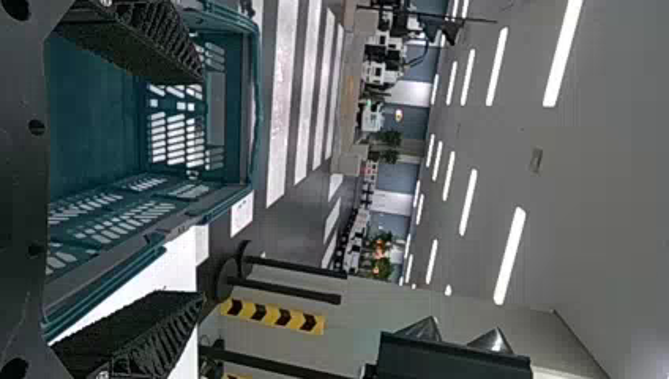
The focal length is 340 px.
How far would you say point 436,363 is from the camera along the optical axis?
162.8 centimetres

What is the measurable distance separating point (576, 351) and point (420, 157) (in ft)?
36.10

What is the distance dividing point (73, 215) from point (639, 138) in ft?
9.90

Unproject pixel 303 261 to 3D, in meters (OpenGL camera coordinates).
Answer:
(-0.492, -1.166, -5.445)

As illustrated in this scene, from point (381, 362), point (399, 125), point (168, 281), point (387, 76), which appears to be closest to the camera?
point (168, 281)

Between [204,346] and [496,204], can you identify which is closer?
[204,346]

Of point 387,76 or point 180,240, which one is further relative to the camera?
point 387,76

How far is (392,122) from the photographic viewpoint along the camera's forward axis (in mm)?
13133

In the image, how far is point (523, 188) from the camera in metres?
3.99

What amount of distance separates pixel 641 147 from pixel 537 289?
1646 mm

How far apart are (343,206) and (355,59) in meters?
4.25

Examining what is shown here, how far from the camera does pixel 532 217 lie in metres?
3.63

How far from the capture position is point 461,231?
6.45 meters

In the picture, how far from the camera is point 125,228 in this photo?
29.2 centimetres

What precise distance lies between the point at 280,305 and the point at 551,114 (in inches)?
130.04

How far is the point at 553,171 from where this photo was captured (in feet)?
10.93

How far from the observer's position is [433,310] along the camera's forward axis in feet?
9.21

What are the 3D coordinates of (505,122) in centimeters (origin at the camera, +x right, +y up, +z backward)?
(246.2, 94.6, -490.4)

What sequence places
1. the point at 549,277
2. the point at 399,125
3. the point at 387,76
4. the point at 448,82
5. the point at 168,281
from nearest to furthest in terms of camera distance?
the point at 168,281, the point at 549,277, the point at 387,76, the point at 448,82, the point at 399,125

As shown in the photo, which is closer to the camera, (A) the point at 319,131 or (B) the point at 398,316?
(B) the point at 398,316

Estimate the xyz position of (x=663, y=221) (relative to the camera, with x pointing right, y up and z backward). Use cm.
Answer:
(192.6, -19.9, -198.9)

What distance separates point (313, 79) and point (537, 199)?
293.1 cm

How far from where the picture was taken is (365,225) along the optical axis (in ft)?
38.02
